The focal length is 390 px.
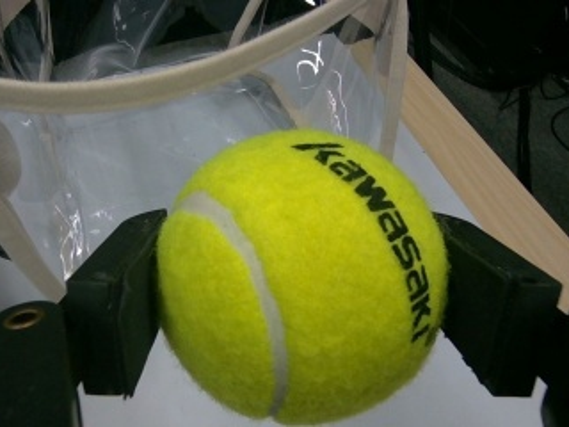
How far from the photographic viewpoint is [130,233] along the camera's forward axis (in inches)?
3.12

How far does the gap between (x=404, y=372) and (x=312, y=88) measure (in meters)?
0.41

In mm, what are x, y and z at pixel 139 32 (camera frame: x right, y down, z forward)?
(-120, -149, 311)

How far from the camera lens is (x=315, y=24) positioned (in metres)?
0.16

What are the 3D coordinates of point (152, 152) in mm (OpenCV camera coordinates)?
(-128, -59, 365)

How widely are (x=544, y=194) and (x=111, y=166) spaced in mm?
1347

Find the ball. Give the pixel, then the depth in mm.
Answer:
(303, 274), 53 mm

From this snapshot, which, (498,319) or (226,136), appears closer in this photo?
(498,319)

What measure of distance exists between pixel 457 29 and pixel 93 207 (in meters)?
1.58

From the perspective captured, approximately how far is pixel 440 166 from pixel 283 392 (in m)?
0.42

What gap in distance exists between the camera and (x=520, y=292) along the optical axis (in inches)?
2.59

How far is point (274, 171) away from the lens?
5.9 centimetres

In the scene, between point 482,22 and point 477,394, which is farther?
point 482,22

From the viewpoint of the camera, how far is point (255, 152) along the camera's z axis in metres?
0.06

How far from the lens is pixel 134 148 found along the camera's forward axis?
36.4 centimetres

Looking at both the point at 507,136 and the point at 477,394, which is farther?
the point at 507,136

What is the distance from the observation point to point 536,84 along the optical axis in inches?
60.88

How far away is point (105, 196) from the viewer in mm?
334
